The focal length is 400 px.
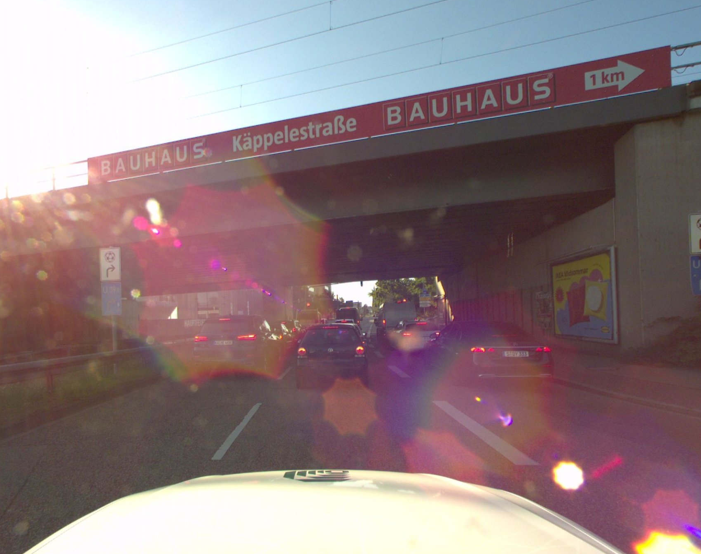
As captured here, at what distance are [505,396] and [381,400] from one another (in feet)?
8.04

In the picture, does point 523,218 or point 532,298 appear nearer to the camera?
point 523,218

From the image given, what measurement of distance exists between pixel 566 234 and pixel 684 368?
6.78m

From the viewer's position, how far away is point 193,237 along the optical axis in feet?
51.7

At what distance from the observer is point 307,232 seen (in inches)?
657

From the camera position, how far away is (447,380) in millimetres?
9824

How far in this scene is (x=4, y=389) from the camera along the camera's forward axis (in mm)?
6668

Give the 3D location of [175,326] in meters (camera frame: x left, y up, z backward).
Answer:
(25.86, -7.19, -56.07)

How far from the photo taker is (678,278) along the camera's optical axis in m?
11.0

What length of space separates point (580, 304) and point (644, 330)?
113 inches

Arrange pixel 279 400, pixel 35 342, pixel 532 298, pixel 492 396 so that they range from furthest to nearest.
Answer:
pixel 35 342 > pixel 532 298 > pixel 492 396 > pixel 279 400

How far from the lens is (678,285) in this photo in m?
11.0

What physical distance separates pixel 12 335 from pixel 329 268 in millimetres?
25177

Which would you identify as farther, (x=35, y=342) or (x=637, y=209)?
(x=35, y=342)

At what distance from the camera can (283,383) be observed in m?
9.36

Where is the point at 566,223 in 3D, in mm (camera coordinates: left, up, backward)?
(-7477, 1772, -15174)

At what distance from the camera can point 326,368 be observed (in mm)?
8343

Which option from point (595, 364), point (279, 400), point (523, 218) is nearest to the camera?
point (279, 400)

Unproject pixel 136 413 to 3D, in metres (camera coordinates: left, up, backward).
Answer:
(3.68, -2.29, -6.32)

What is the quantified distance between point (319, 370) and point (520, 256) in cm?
1414

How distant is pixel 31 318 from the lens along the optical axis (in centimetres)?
3030

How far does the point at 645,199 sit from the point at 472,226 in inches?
262

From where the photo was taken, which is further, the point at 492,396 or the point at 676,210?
the point at 676,210
